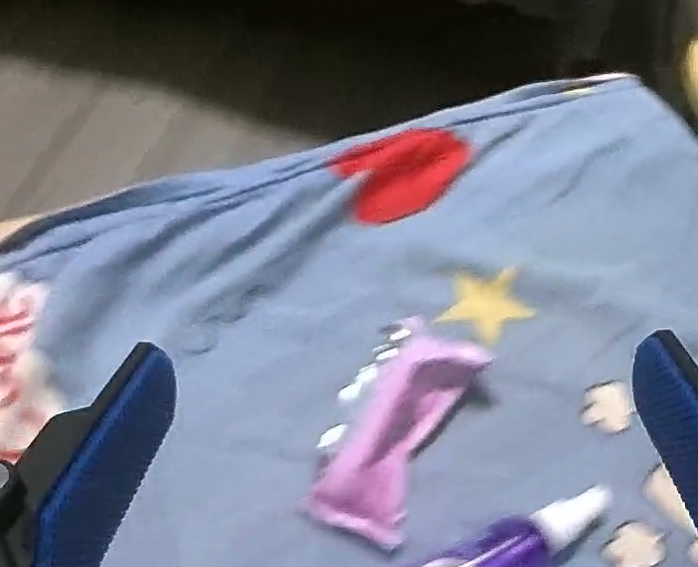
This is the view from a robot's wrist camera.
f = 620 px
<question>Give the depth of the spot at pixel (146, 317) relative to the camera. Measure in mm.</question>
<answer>330 millimeters</answer>
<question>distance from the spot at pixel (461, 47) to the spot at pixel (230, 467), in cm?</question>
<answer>70 centimeters</answer>
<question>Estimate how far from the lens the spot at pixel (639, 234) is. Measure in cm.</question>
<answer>36 centimeters</answer>
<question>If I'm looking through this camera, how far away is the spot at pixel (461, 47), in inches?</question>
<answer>32 inches</answer>
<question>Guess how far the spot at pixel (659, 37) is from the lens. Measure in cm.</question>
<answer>58 centimeters</answer>
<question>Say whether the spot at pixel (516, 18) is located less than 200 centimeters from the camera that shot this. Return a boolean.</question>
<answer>true</answer>
